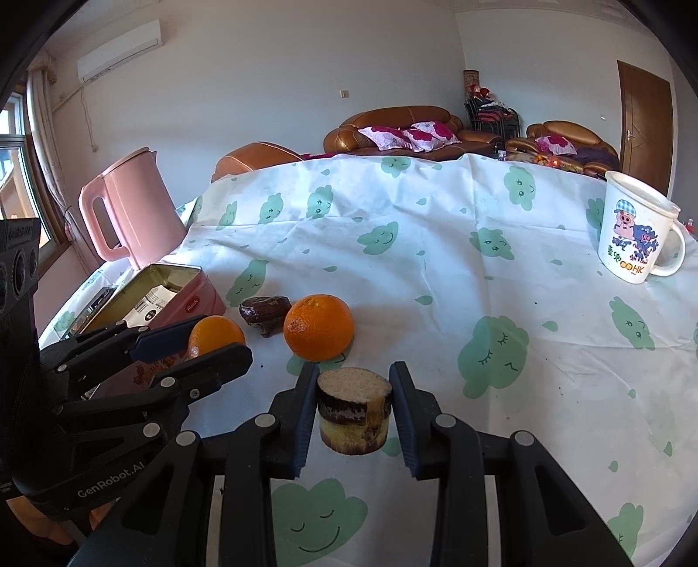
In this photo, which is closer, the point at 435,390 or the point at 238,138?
the point at 435,390

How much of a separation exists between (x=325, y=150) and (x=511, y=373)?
2.793m

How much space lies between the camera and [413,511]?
0.096 metres

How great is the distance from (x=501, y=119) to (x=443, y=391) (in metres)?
4.100

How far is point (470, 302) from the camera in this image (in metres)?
0.183

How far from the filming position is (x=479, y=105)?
9.274 ft

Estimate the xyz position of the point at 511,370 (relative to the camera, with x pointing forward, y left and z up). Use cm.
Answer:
(13.7, -9.6, -4.2)

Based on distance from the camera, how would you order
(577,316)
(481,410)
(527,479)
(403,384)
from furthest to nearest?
(577,316), (481,410), (403,384), (527,479)

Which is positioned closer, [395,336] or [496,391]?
[496,391]

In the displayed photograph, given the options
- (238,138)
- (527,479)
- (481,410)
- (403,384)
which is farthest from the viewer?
(238,138)

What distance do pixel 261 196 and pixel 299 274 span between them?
24.5 centimetres

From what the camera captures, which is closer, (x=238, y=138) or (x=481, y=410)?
(x=481, y=410)

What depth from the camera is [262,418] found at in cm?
7.8

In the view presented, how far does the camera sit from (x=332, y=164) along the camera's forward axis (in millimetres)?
380

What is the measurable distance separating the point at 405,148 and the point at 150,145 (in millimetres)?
2289

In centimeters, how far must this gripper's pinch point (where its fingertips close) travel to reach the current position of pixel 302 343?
4.7

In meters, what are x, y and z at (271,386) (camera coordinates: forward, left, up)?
(0.167, 0.054, -0.057)

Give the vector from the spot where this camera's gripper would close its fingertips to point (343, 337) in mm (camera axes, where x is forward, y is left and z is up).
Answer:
(38, 7, 13)

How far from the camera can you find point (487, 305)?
176mm

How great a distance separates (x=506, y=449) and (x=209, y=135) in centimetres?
263.2

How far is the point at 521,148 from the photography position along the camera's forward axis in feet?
7.678

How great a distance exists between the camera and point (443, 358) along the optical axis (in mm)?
161

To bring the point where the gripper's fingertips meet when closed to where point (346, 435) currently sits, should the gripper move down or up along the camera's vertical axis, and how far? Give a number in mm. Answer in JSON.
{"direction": "down", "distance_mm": 19}

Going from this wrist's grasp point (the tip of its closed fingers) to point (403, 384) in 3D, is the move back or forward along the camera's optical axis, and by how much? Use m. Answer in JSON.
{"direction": "back", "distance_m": 0.030}

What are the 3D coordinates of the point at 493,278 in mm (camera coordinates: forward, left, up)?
(204, -119, 19)

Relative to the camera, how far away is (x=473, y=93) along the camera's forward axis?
280.2 cm

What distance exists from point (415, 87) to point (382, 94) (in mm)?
629
